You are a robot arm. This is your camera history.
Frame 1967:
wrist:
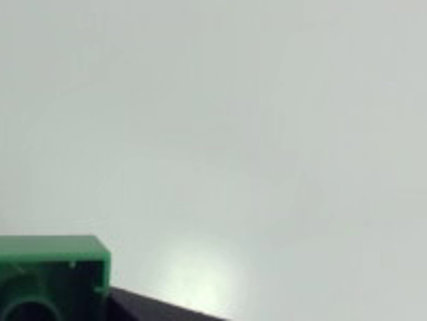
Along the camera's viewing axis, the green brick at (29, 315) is nine centimetres out.
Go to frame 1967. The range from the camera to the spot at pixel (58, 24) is twenty-six centimetres.
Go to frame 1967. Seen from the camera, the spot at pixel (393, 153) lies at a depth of thirty-five centimetres.
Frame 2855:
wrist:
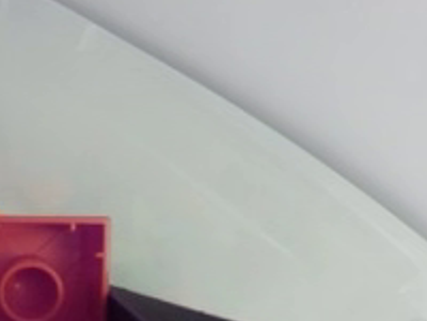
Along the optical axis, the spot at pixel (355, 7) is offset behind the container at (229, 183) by twenty centimetres.
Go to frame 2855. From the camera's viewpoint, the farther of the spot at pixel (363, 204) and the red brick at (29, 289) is the spot at pixel (363, 204).
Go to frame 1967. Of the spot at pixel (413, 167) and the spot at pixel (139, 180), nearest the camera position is the spot at pixel (139, 180).
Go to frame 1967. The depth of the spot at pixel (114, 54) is twenty-seven centimetres.
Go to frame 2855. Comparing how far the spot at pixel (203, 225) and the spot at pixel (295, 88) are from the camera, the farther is the spot at pixel (295, 88).
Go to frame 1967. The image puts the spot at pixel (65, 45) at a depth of twenty-six centimetres.
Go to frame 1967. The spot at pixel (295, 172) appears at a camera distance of thirty centimetres.
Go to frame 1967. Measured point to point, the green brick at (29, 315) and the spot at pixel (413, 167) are thirty-three centimetres apart.
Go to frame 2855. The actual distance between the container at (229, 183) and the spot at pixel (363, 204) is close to thirty-one centimetres.
